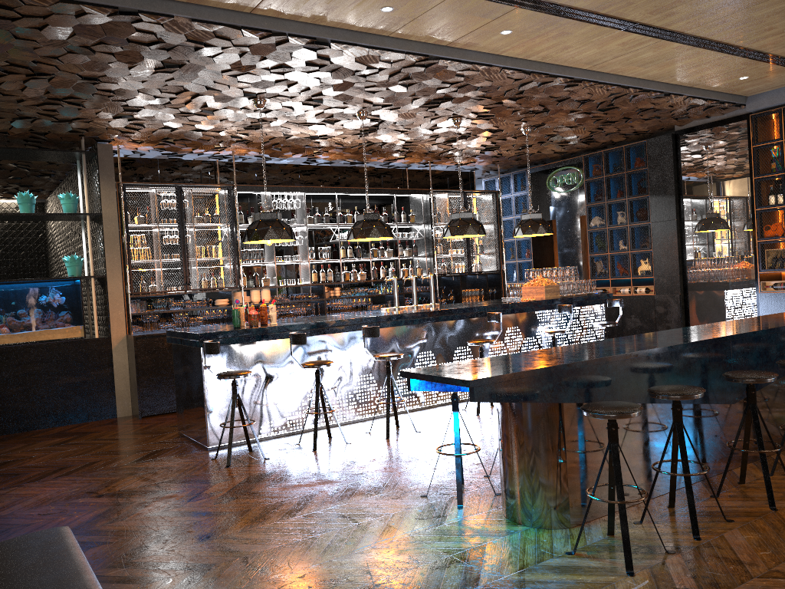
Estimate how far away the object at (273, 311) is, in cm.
723.7
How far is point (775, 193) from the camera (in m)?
9.396
